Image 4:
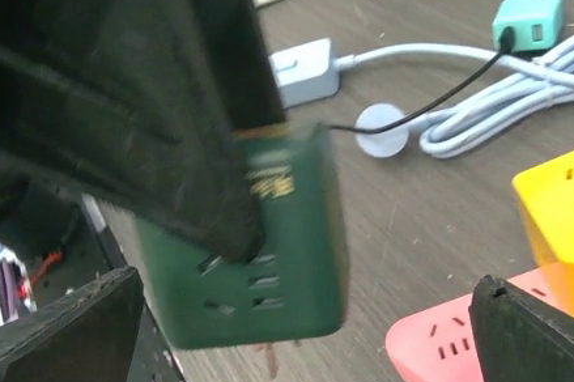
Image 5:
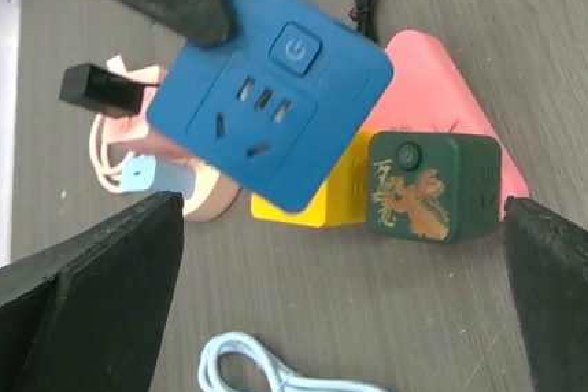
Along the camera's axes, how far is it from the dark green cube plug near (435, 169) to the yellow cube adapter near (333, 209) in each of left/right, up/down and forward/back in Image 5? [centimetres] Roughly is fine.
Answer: Left 5 centimeters, down 3 centimeters, forward 5 centimeters.
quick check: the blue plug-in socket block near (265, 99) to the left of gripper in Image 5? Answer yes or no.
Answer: Yes.
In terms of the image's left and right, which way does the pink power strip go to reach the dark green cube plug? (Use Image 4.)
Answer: Left.
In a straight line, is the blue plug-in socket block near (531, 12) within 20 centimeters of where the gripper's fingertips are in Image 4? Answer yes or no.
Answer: No.
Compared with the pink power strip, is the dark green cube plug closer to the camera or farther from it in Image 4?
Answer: Closer.
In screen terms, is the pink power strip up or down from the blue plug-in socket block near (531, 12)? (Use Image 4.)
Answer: Down.
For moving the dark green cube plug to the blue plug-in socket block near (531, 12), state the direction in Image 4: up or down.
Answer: Up.
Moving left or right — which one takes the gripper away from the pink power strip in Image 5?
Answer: Left.
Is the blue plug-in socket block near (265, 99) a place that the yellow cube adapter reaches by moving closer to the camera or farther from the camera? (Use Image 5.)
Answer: Closer.
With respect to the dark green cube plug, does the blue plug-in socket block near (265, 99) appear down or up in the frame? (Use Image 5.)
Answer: Up.
